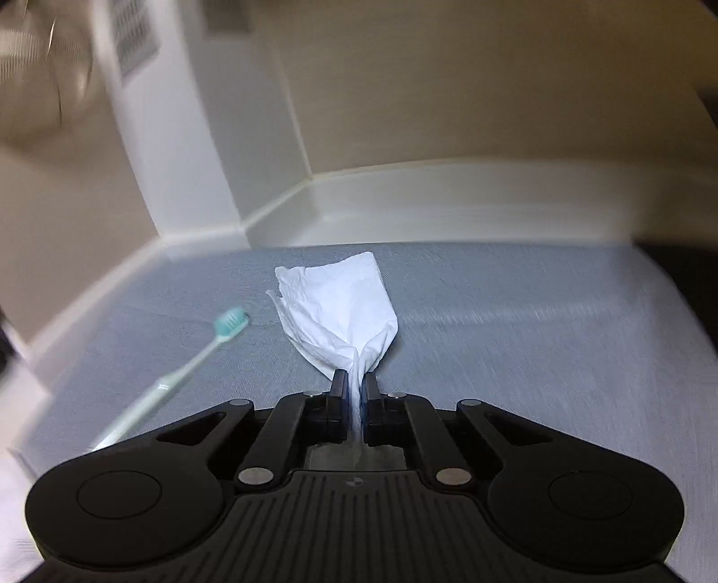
The distance from the camera to the point at (634,326) minus the distance to the point at (329,519) comes out to 91 millimeters.
Seen from the camera, the point at (525,198) lies at a depth of 318 millimeters.
From the camera, the point at (350,218) is more distant than the point at (478,358) by 251 millimeters.
A straight line from the point at (329,519) to the point at (350,218) would be 390 millimeters long.
The depth of the point at (550,346) is 151 millimeters.
